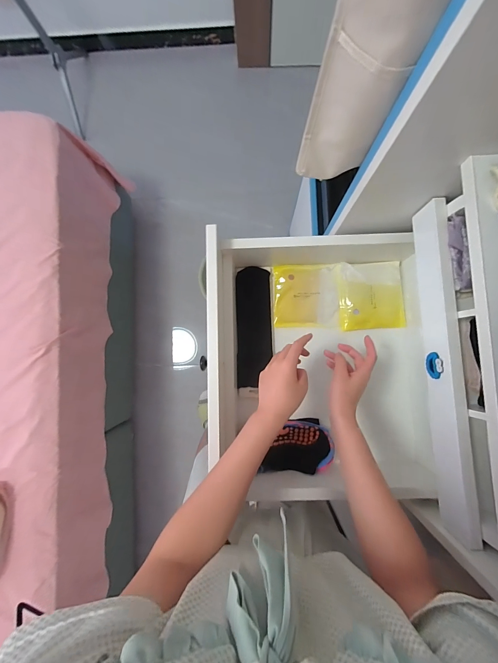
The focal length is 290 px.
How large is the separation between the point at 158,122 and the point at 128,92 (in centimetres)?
18.5

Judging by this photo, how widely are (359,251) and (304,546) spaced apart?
64.1 cm

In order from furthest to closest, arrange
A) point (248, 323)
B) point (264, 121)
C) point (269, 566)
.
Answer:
point (264, 121), point (248, 323), point (269, 566)

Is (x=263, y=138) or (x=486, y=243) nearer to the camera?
(x=486, y=243)

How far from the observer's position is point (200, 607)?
0.856 ft

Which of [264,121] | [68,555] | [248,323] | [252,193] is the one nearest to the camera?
[248,323]

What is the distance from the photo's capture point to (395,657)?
0.20 m

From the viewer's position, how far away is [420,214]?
442 millimetres

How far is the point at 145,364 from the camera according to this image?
1299mm

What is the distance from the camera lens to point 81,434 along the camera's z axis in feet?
2.94

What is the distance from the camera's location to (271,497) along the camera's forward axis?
51.3 cm

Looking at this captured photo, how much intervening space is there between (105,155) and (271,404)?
180.1cm

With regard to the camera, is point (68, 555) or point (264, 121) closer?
point (68, 555)

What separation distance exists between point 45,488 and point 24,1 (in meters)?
1.69

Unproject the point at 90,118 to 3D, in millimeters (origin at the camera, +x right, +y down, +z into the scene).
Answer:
(-813, -1098, 1475)

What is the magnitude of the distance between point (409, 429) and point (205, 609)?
480 millimetres

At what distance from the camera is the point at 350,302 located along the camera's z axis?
1.997 ft

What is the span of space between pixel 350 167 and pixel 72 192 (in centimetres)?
82.8

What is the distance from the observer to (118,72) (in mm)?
1458

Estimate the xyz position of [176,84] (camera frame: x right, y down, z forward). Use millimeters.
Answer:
(-399, -1371, 1575)

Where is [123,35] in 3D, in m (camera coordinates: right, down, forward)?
(-0.614, -1.461, 1.402)

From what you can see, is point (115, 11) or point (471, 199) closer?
point (471, 199)

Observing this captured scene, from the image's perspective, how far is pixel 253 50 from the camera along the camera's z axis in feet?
4.33
